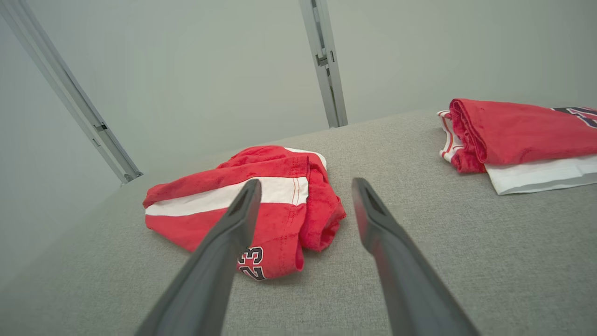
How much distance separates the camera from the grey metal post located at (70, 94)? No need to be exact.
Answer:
87 centimeters.
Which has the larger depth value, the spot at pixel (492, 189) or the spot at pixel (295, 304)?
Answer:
The spot at pixel (492, 189).
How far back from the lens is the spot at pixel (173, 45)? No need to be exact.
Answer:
81 centimeters.
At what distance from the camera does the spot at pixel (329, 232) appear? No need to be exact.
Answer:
25 centimeters.
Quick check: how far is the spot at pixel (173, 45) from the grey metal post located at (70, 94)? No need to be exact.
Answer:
49 centimeters.
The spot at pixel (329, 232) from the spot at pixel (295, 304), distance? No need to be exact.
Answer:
8 centimeters.
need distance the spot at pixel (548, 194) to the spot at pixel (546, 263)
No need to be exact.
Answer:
9 centimeters.
